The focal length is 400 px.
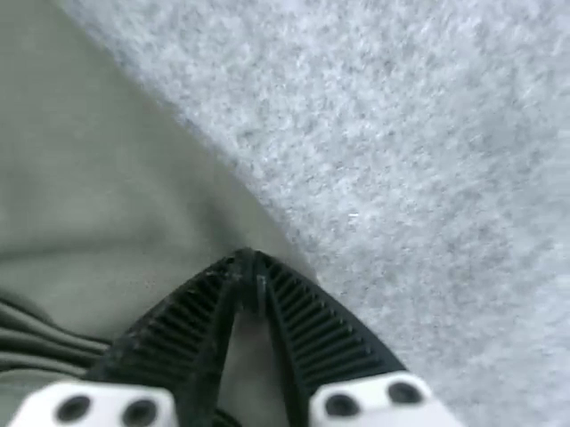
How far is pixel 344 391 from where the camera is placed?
0.250 feet

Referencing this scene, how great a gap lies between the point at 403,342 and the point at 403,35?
10.7 cm

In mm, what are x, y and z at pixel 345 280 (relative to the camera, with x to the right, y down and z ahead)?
(23, 25, 140)

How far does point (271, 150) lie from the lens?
0.120 m

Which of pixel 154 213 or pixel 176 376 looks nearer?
pixel 176 376

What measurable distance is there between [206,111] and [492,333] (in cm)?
13.3

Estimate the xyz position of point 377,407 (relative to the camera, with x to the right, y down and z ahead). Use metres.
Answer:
(0.017, 0.036, 0.073)

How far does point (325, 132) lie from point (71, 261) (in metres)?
0.083

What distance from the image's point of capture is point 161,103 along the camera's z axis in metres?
0.111

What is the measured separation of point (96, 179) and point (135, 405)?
0.063 metres

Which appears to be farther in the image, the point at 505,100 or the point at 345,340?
the point at 505,100

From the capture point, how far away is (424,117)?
0.397 ft

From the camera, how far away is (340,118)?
11.9 cm

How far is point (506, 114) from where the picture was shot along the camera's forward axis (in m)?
0.123

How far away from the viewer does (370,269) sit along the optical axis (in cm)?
14.0

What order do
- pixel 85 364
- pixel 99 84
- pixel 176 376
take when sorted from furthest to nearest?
pixel 85 364 → pixel 99 84 → pixel 176 376

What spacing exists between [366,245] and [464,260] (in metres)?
0.036

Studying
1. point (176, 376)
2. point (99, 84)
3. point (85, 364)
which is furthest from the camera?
point (85, 364)

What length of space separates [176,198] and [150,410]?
59 mm

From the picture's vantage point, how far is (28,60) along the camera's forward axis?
0.323 ft

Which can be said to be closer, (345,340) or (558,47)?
(345,340)

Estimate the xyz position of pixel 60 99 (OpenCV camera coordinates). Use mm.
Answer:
(-56, -28, 103)

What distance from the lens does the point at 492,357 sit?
0.160 meters
